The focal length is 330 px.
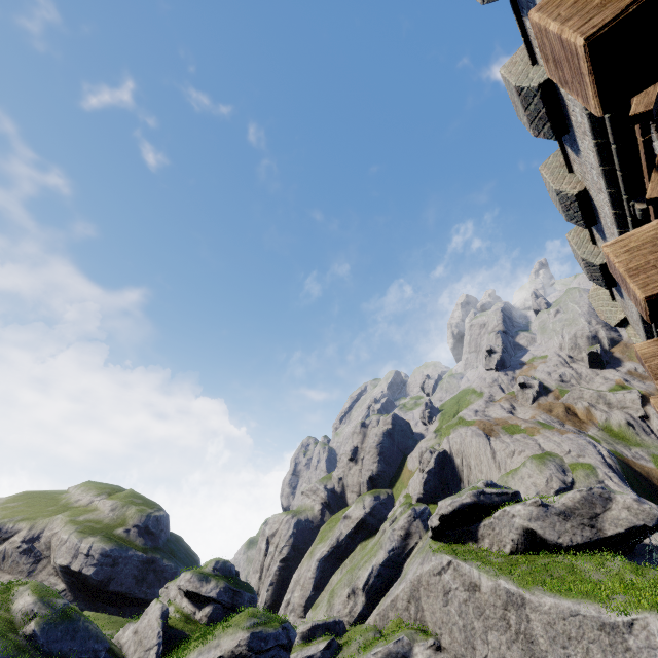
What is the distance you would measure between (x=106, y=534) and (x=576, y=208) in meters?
63.9

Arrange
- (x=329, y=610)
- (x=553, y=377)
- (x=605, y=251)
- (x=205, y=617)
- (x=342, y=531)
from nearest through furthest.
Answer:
(x=605, y=251), (x=205, y=617), (x=329, y=610), (x=342, y=531), (x=553, y=377)

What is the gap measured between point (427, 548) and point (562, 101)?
40155 mm

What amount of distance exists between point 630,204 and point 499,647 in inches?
1234

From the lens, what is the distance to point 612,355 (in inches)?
3049

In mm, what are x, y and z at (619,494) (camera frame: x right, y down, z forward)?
(27519, 15635, 31172)

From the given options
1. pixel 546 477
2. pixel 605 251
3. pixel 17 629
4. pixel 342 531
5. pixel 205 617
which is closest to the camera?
pixel 605 251

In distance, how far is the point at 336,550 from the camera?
58438 millimetres

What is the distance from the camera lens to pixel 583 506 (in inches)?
1196

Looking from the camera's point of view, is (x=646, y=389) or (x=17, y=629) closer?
(x=17, y=629)

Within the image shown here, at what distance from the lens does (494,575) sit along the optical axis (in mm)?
25906

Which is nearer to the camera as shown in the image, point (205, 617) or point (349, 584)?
point (205, 617)

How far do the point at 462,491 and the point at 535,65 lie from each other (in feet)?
124

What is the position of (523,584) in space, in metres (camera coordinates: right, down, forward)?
(14.10, 18.49, 23.81)

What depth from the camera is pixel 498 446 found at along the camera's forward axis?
55.2 metres

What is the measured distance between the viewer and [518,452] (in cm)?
5184

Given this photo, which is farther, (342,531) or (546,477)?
(342,531)

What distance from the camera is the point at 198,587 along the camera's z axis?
110 feet

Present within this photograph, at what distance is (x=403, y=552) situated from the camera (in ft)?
141

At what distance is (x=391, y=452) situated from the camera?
253 ft

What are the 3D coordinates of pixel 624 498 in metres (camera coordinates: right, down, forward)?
(27.64, 15.82, 30.77)

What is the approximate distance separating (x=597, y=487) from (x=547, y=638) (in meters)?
16.3

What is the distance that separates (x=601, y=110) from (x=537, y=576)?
34137 mm
